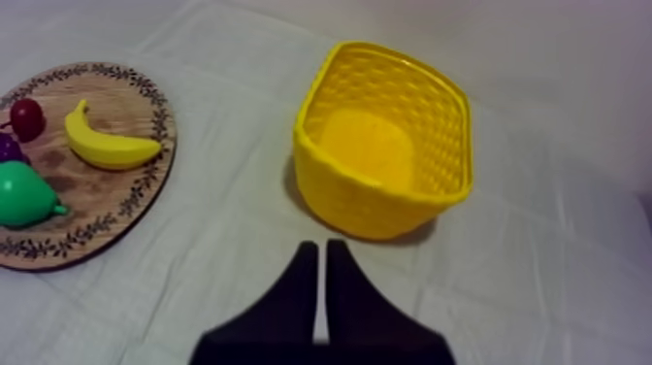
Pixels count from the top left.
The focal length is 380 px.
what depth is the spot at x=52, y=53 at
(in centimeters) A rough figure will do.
43 centimeters
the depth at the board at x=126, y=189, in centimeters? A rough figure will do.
35 centimeters
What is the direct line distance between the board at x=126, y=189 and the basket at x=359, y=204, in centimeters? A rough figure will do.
24 centimeters
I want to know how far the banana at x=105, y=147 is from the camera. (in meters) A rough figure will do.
0.33 meters
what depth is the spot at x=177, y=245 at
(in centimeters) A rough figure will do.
34 centimeters
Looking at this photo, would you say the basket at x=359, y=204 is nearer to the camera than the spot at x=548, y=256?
yes
